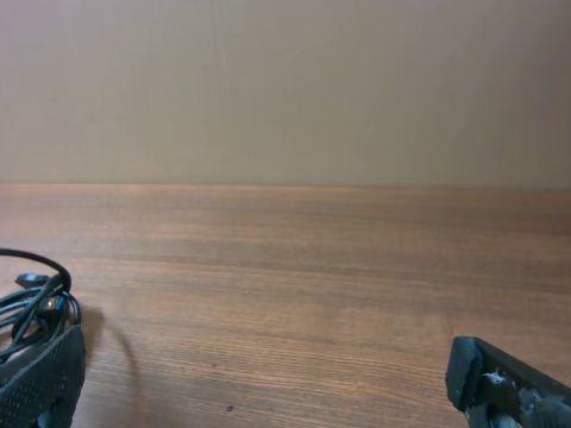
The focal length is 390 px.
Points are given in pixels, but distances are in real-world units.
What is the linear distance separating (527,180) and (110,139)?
66.9cm

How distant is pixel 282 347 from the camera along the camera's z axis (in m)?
0.329

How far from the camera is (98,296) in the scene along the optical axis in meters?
0.401

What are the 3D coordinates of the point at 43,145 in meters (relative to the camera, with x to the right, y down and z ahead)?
(-0.435, -0.123, 0.674)

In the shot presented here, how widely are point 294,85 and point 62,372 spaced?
53.6cm

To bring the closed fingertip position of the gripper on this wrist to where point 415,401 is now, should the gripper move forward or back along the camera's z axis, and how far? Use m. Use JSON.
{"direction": "forward", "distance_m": 0.184}

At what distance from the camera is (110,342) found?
0.341m

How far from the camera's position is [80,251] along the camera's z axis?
48.1 centimetres

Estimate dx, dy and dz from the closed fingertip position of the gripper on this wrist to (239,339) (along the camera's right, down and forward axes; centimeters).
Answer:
(-3.7, 7.6, 24.4)

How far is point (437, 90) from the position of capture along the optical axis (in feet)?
1.779

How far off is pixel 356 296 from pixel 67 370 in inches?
12.76

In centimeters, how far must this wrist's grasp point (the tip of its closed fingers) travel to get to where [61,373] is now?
4.7

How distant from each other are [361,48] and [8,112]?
0.604 metres

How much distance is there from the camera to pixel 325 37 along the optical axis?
1.742 ft

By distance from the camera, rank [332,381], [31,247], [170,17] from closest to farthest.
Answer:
[332,381] → [31,247] → [170,17]

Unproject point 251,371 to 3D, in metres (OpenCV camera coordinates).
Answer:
(-0.027, 0.126, 0.307)

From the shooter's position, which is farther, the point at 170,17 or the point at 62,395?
the point at 170,17

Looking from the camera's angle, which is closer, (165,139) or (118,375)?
(118,375)

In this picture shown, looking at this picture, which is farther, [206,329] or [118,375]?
[206,329]

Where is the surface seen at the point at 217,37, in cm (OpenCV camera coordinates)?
(-9.9, -25.5, 55.1)

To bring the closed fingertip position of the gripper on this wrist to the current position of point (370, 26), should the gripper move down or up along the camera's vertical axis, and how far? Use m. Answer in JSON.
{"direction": "up", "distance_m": 0.285}

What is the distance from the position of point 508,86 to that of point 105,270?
57.1 centimetres

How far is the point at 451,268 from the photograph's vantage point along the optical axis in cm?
41.6

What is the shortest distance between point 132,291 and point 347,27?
0.432m

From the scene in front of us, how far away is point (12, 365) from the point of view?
0.234ft

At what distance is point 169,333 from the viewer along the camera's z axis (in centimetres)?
34.8

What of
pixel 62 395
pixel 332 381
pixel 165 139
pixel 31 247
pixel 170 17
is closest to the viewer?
pixel 62 395
